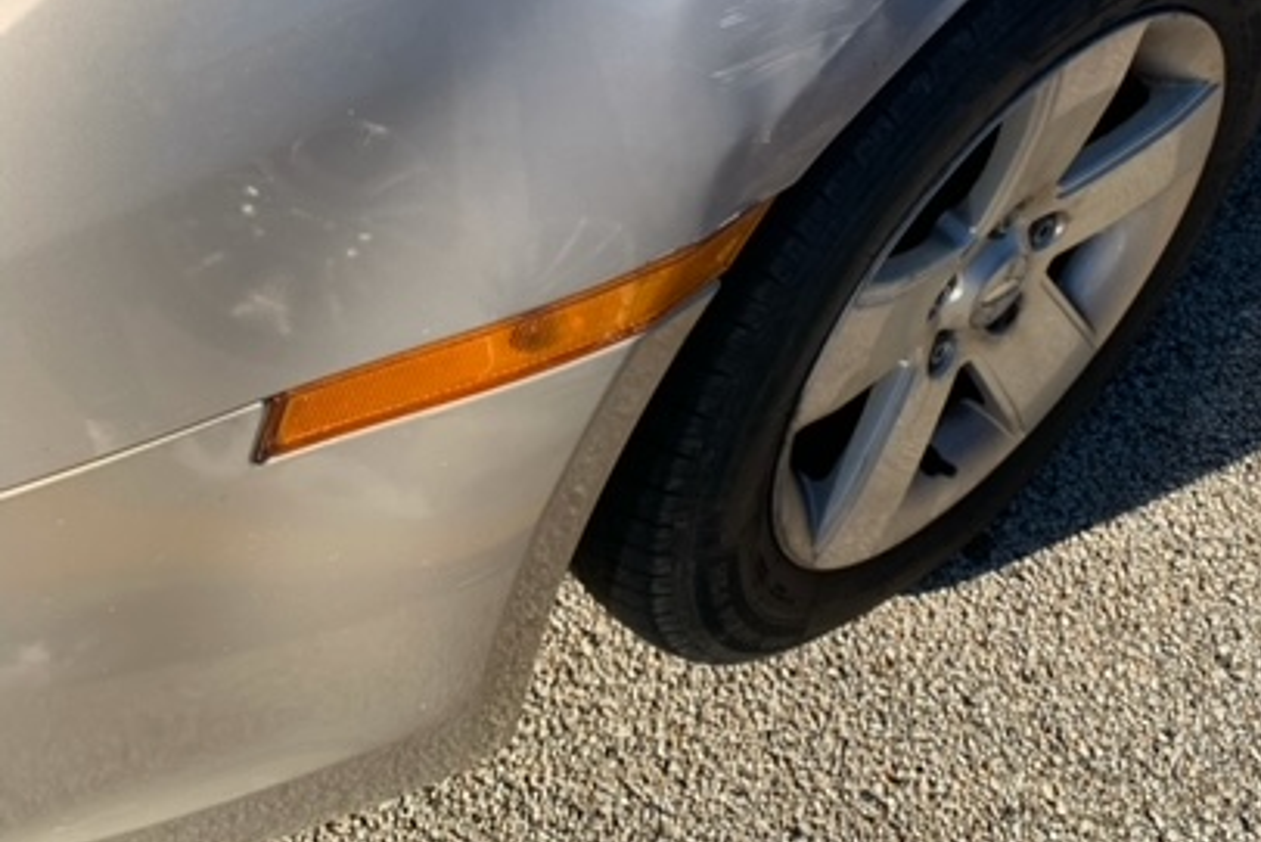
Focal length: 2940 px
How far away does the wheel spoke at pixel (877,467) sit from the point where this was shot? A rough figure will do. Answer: 1.9m.
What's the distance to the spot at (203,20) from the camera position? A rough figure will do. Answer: 1.4m.
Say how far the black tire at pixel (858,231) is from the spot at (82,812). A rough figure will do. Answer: 0.5m.
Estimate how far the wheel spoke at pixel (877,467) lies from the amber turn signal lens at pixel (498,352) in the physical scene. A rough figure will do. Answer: 0.4m.
